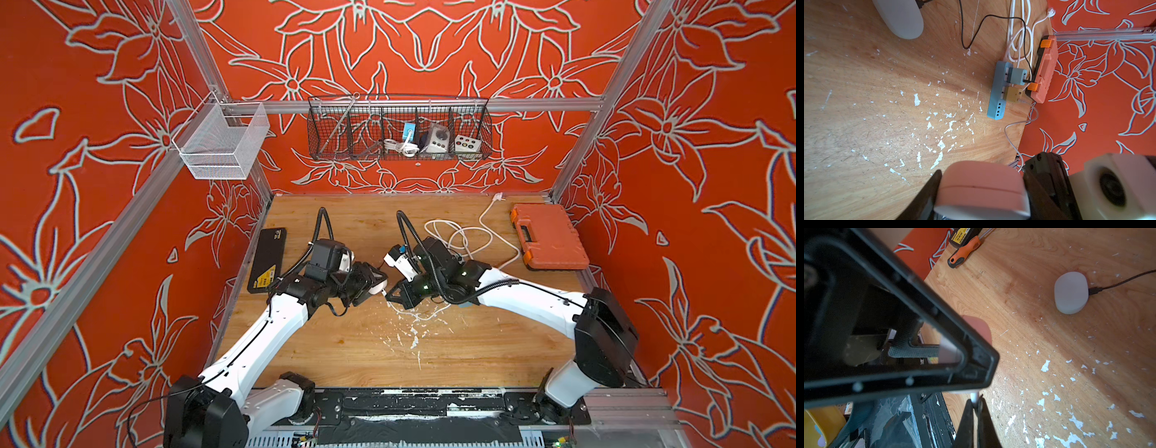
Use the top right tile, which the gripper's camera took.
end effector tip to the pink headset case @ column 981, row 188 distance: 3cm
